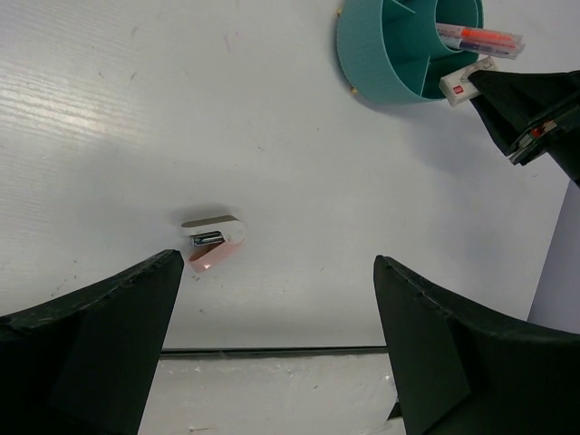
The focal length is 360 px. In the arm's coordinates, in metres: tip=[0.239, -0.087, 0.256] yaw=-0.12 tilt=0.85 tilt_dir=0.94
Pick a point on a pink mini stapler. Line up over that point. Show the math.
Pink mini stapler: pixel (213, 243)
Going straight down, the gripper lands at: (169, 200)
Offset right in the image: about 0.039 m
Offset up in the image: about -0.046 m
Image right, in the arm's axes = (cos(yaw), sin(yaw)) = (cos(-0.12), sin(-0.12)) = (0.993, -0.120)
Image up, in the arm's axes = (-sin(yaw), cos(yaw)) = (0.120, 0.993)
Move = offset right * image right + offset up * image up = 0.039 * (0.993, -0.120) + (-0.046) * (0.120, 0.993) = (0.033, -0.050) m
Target = tip + move = (0.239, -0.087) + (0.033, -0.050) = (0.272, -0.137) m
Distance to move = sqrt(0.033^2 + (-0.050)^2) = 0.060 m
Lined up before the move (within 0.02 m)? 0.060 >= 0.02, so no
